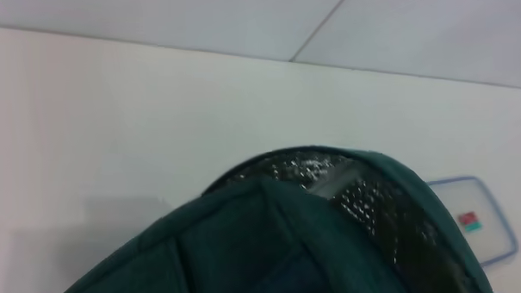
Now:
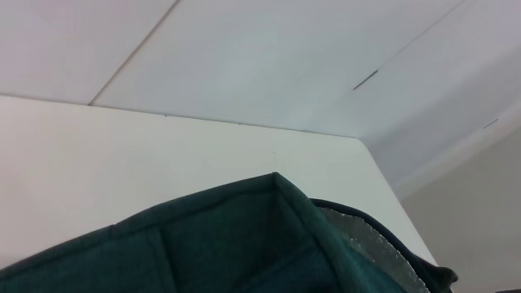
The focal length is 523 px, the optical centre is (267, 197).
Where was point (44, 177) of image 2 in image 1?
[258, 125]
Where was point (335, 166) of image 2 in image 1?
[517, 120]
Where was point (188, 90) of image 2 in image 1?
[375, 44]
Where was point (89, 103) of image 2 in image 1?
[290, 60]
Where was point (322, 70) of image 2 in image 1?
[512, 16]
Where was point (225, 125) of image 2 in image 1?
[405, 78]
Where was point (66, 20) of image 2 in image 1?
out of view
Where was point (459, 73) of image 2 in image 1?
out of view
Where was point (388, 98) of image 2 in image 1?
out of view
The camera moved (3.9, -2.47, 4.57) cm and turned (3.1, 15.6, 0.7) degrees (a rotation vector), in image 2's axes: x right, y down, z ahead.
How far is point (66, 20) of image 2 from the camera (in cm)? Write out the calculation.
In image 1: out of view, so can't triangulate
Depth by eye ≈ 39.3 cm
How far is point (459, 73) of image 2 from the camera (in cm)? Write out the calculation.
In image 1: out of view, so can't triangulate
Depth by eye ≈ 87.6 cm
